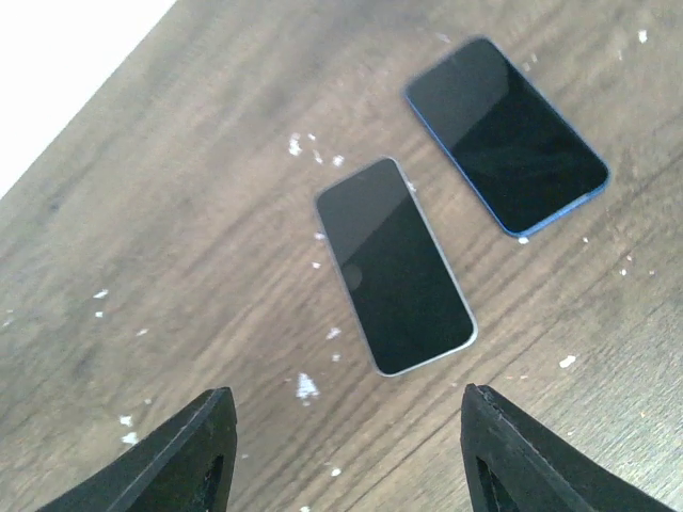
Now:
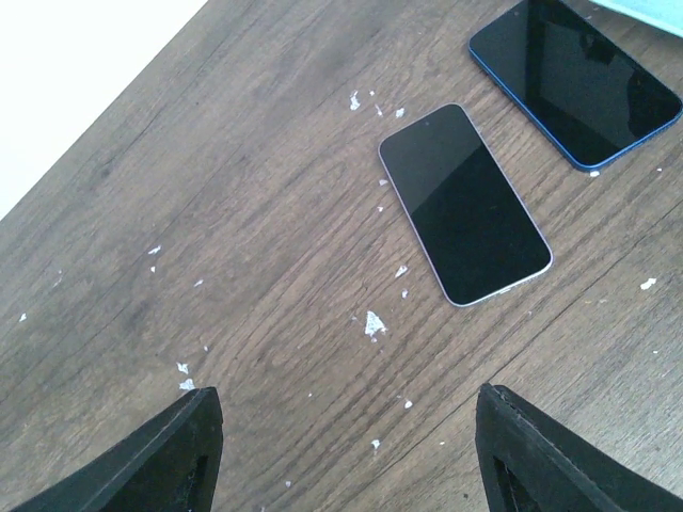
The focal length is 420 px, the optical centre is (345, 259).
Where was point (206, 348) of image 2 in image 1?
[148, 401]
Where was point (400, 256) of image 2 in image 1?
[333, 318]
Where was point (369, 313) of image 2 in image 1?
[302, 375]
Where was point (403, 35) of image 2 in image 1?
[345, 75]
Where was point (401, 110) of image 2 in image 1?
[340, 158]
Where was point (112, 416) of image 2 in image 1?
[59, 466]
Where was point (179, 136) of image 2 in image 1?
[126, 172]
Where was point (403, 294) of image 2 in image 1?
[335, 358]
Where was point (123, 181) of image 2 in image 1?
[71, 218]
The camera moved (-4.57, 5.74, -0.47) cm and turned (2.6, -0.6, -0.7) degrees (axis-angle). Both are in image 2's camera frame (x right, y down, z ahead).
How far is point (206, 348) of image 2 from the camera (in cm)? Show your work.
In image 1: (148, 401)
Lens distortion: small
With the camera's turn undone = (148, 401) rotated by (-2.6, 0.6, 0.7) degrees = (148, 419)
Shift in y = 419 - 348 = 71 px
Pixels from centre = 419 - 259 = 160 px
Depth = (focal length * move down - pixels from centre * move ahead) / shift = (420 * 5.74 - 160 * (-0.47)) / 71 = (2410.8 - (-75.2)) / 71 = 2486 / 71 = 35.0 cm
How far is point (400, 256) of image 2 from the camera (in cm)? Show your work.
In image 1: (333, 318)
Lens distortion: small
With the camera's turn undone = (333, 318) rotated by (-2.6, 0.6, 0.7) degrees = (336, 337)
Shift in y = 337 - 256 = 81 px
Pixels from centre = 337 - 259 = 78 px
Depth = (focal length * move down - pixels from centre * move ahead) / shift = (420 * 5.74 - 78 * (-0.47)) / 81 = (2410.8 - (-36.66)) / 81 = 2447.46 / 81 = 30.2 cm
